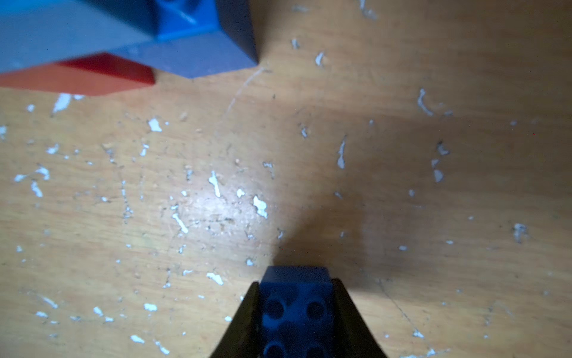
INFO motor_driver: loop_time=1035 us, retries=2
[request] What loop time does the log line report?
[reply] The log line reports a loop time of 1035 us.
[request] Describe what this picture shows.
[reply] A dark gripper is around a studded blue toy brick above a scuffed wooden surface, with more blue and red toy bricks in the top left corner.
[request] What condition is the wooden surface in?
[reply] It is worn, with many scratches and pale chipped marks.
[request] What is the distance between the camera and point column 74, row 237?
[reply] ~11.4 cm.
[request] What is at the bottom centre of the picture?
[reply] A dark blue toy brick with studs
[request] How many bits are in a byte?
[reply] Eight bits
